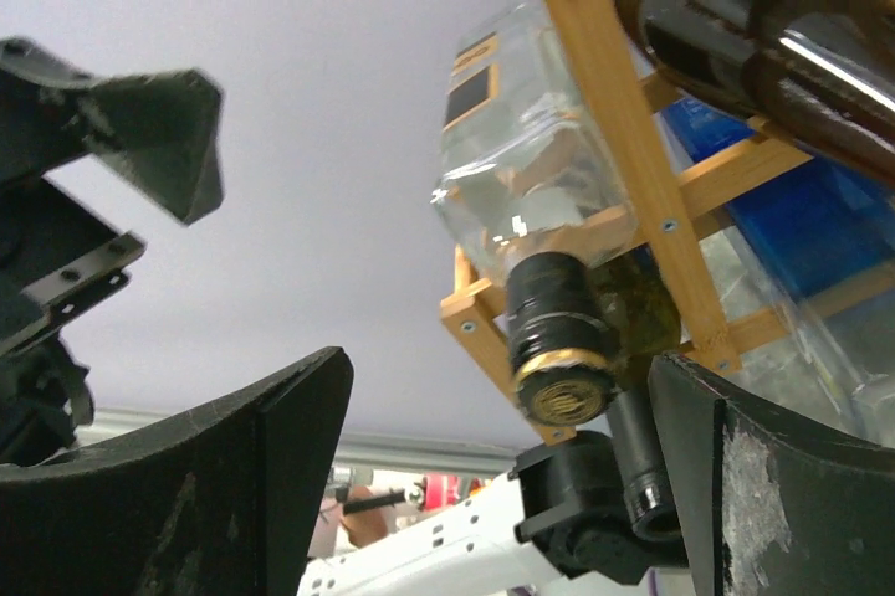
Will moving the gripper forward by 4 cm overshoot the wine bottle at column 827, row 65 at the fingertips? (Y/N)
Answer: N
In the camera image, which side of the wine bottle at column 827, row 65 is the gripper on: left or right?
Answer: left
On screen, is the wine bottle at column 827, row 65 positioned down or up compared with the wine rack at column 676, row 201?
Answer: up
